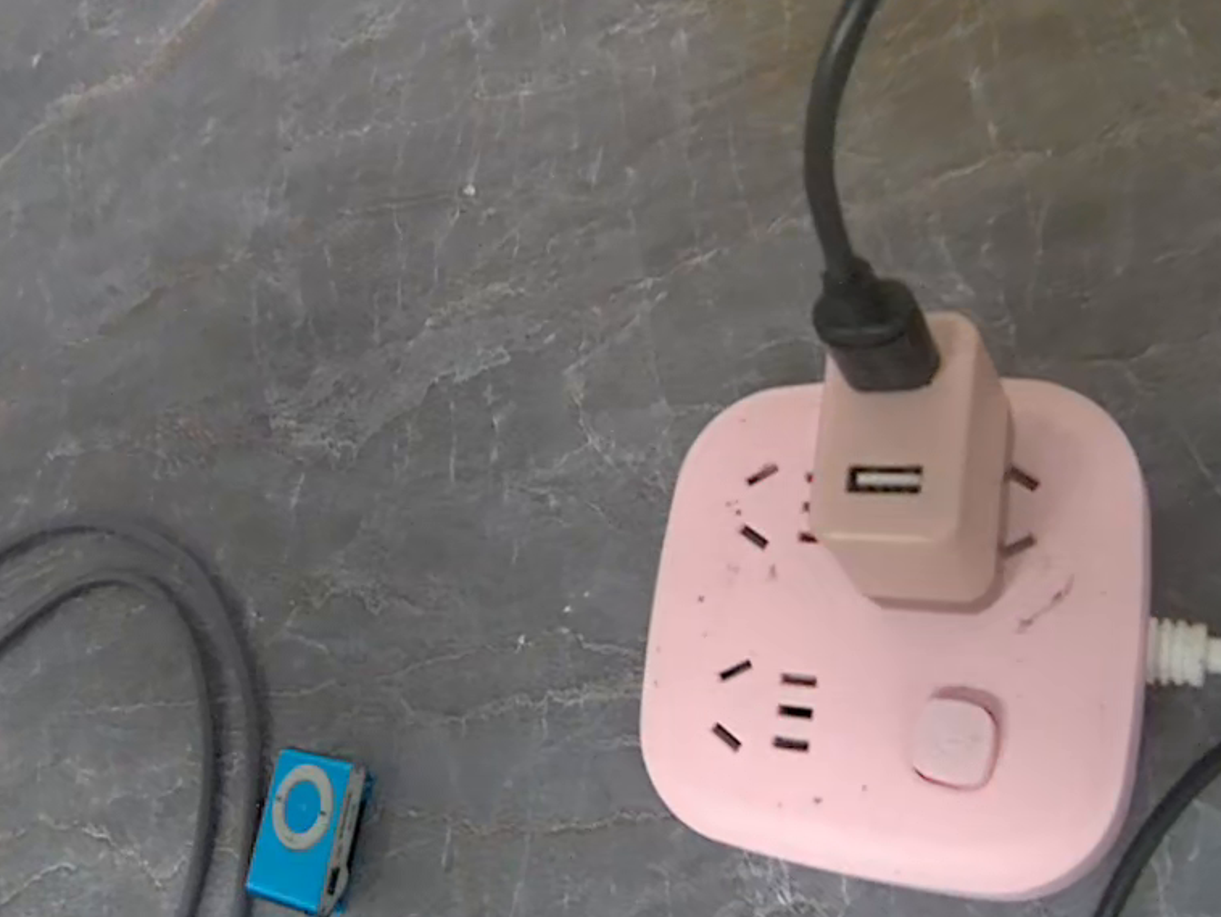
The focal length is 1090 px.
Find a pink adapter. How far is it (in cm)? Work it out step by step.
Pixel: (886, 742)
Endpoints: (654, 606), (1145, 651)
Apparent span = √((1145 - 654)² + (651 - 606)²) = 493 px
Physical span ≈ 9.7 cm
Depth = focal length × physical span / apparent span = 1090 × 9.7 / 493 = 21.4 cm
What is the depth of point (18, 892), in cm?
38.3
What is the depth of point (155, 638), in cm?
38.1
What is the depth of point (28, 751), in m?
0.40
